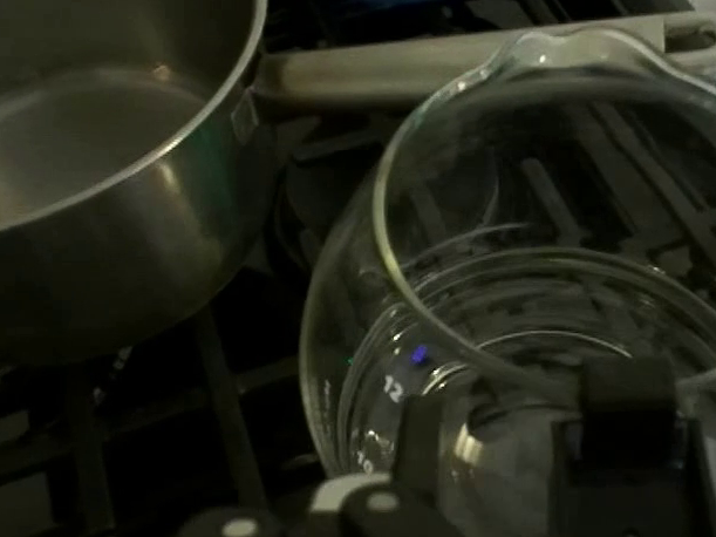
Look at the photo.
the surface at (154, 174) camera depth	27.4 centimeters.
sensor-to-surface at (147, 1) distance	39.9 centimeters.
the surface at (190, 514) to the surface at (537, 99) depth separation	5.4 centimeters.
the surface at (188, 313) depth (from camera)	34.0 centimeters.
depth reading for the surface at (234, 440)	31.5 centimeters.
the surface at (18, 184) z distance from camera	40.3 centimeters.
